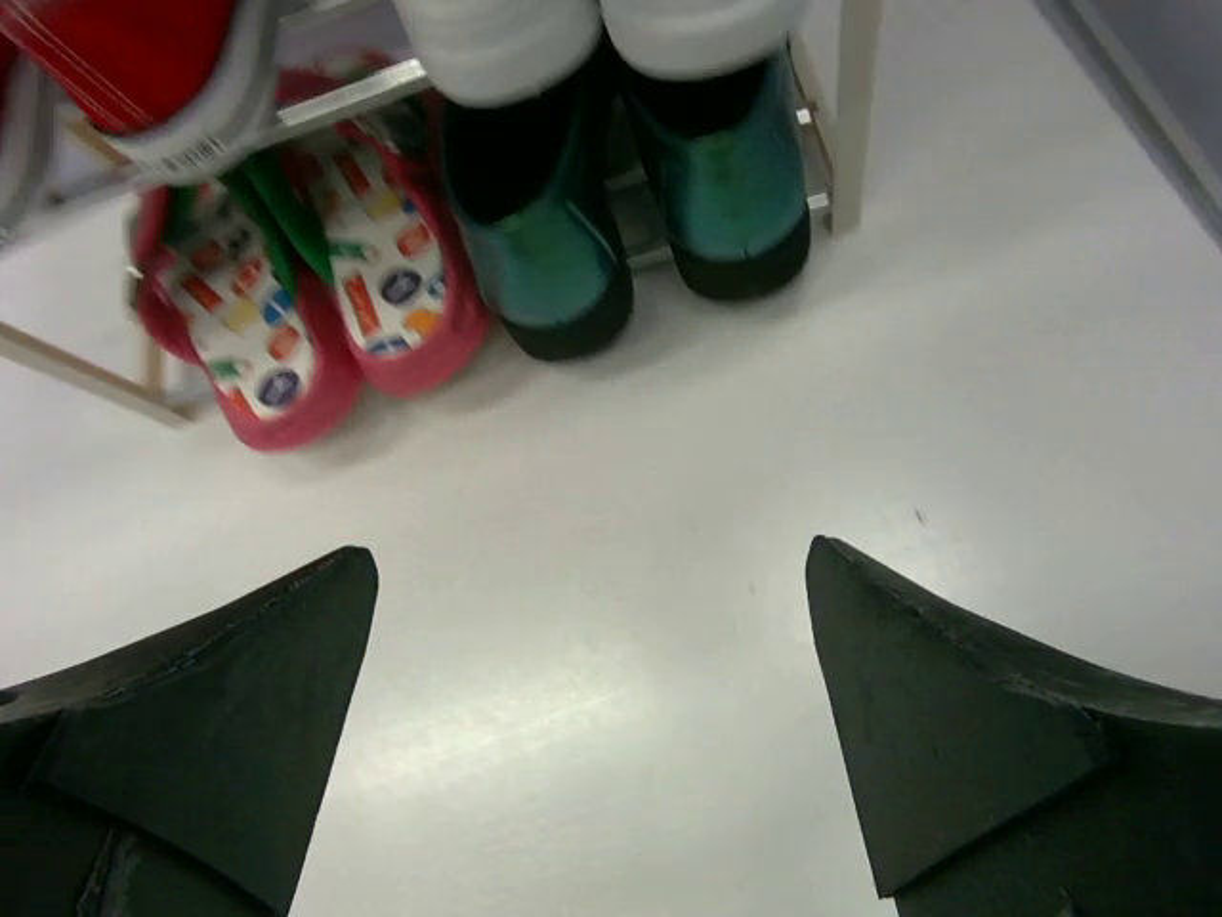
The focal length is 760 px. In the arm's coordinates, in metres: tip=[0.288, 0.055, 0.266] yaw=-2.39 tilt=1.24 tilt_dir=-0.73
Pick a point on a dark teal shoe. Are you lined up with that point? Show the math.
Dark teal shoe: at (718, 144)
Going straight down, the gripper lands at: (734, 669)
Gap right in the image ≈ 0.023 m, after correcting for the viewing angle (in raw pixels, the point is left of the landing spot)
Gap up in the image ≈ 0.197 m
Image right, in the arm's axes = (cos(yaw), sin(yaw)) = (cos(-2.39), sin(-2.39)) = (-0.731, -0.683)
Image up, in the arm's axes = (-sin(yaw), cos(yaw)) = (0.683, -0.731)
Move = gap right * image right + gap up * image up = 0.023 * (-0.731, -0.683) + 0.197 * (0.683, -0.731) = (0.118, -0.160) m
New position = tip + move = (0.288, 0.055) + (0.118, -0.160) = (0.406, -0.105) m
Length of the move = sqrt(0.118^2 + (-0.160)^2) = 0.199 m
Lined up (within 0.02 m)? 0.199 >= 0.02, so no
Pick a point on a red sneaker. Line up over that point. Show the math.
Red sneaker: at (172, 77)
Going straight down, the gripper lands at: (734, 669)
Gap right in the image ≈ -0.153 m
Gap up in the image ≈ 0.183 m
Image right, in the arm's axes = (cos(yaw), sin(yaw)) = (cos(-2.39), sin(-2.39)) = (-0.731, -0.683)
Image up, in the arm's axes = (-sin(yaw), cos(yaw)) = (0.683, -0.731)
Move = gap right * image right + gap up * image up = -0.153 * (-0.731, -0.683) + 0.183 * (0.683, -0.731) = (0.237, -0.029) m
New position = tip + move = (0.288, 0.055) + (0.237, -0.029) = (0.525, 0.026) m
Length of the move = sqrt(0.237^2 + (-0.029)^2) = 0.239 m
Lined up to begin with (within 0.02 m)? 0.239 >= 0.02, so no
